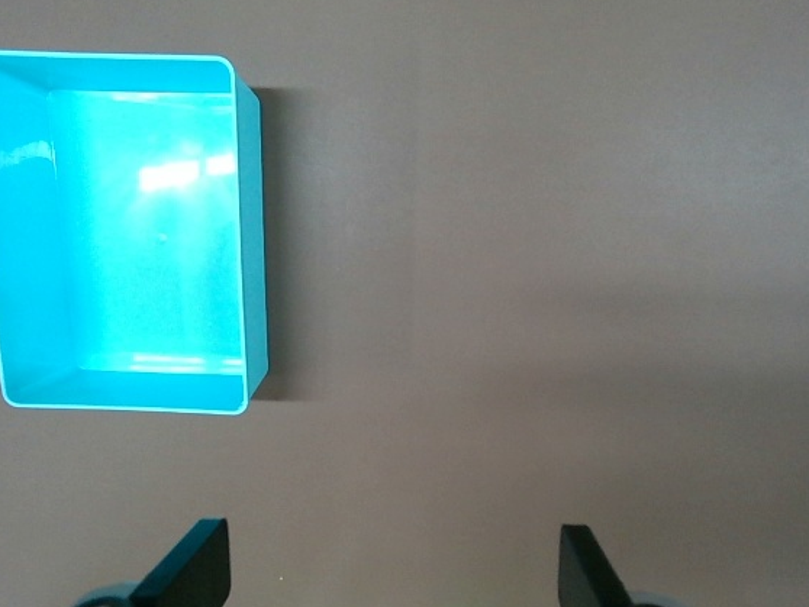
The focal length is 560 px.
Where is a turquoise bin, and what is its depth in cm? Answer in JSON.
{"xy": [115, 164], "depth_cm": 58.4}
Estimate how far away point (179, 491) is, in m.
0.667
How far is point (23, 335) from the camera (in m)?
0.557
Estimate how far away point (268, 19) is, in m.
0.556
